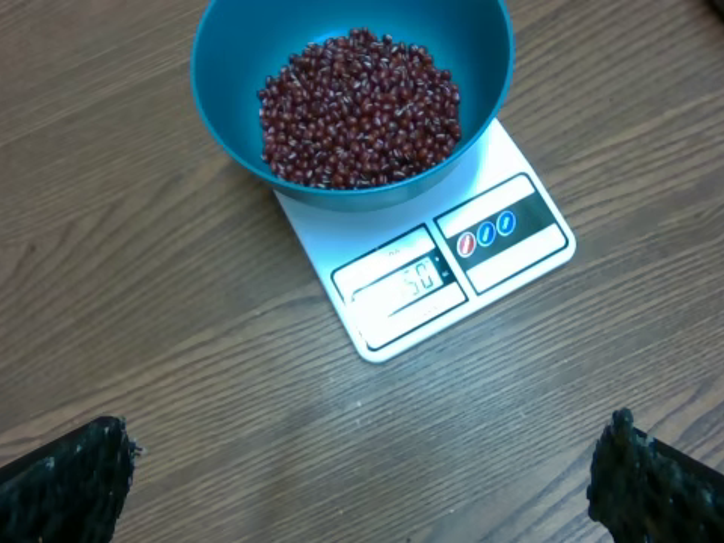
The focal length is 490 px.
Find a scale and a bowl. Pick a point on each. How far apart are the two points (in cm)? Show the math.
Scale: pixel (417, 261), depth ≈ 30.4 cm
Bowl: pixel (252, 30), depth ≈ 29.2 cm
Difference across the image ≈ 17.0 cm
Depth difference = 30.4 − 29.2 = 1.2 cm
Total distance = √(difference across the image² + depth difference²) = √(17.0² + 1.2²) = 17.0 cm
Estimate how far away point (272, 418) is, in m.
0.301
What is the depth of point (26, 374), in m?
0.320
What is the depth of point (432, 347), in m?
0.306
